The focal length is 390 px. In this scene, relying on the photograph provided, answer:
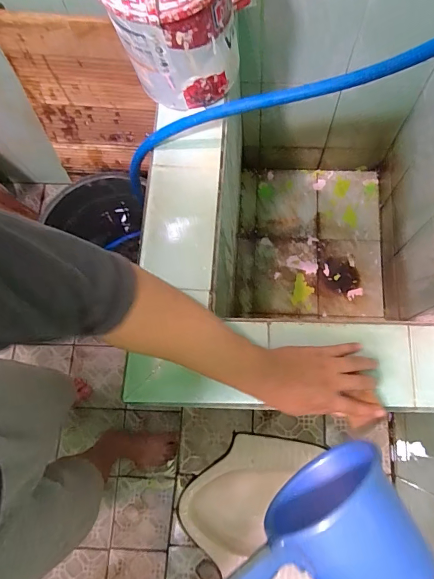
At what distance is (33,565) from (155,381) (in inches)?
14.51

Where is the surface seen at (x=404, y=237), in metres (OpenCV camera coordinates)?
(0.550, -0.149, 1.088)

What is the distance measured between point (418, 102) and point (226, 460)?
113.1 cm

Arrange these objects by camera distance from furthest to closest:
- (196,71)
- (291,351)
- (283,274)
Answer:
(283,274)
(196,71)
(291,351)

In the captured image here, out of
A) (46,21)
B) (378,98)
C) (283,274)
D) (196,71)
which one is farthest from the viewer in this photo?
(283,274)

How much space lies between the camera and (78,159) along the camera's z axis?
1222 millimetres

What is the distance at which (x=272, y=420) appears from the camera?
110.7cm

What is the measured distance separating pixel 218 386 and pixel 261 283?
749 millimetres

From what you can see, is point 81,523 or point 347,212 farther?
point 347,212

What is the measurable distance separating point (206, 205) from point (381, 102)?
0.77 meters

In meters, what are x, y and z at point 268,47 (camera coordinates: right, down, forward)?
(0.139, -0.611, 0.998)

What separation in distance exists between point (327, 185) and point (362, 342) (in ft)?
3.04

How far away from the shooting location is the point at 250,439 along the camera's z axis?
3.629 feet

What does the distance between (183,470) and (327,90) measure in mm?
1002

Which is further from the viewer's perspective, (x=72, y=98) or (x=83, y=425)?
(x=83, y=425)

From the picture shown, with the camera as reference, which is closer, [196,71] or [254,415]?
[196,71]

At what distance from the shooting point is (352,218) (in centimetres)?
131.1

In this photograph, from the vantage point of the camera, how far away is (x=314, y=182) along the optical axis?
52.82 inches

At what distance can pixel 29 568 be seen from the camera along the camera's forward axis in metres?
0.61

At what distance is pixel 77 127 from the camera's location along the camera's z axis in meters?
1.11

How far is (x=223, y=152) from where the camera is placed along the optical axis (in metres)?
0.65

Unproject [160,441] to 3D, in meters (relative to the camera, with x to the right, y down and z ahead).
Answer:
(-0.174, 0.503, 1.291)

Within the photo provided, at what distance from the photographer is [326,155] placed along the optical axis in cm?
129.4
